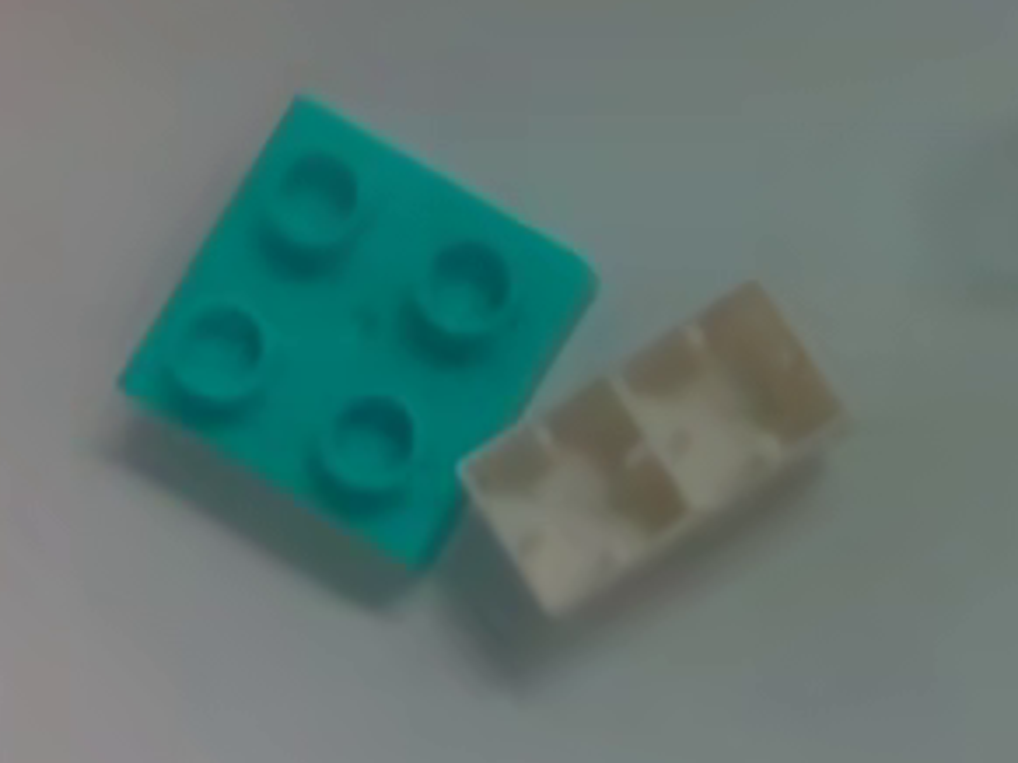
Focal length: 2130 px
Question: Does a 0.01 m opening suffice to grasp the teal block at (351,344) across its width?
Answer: No

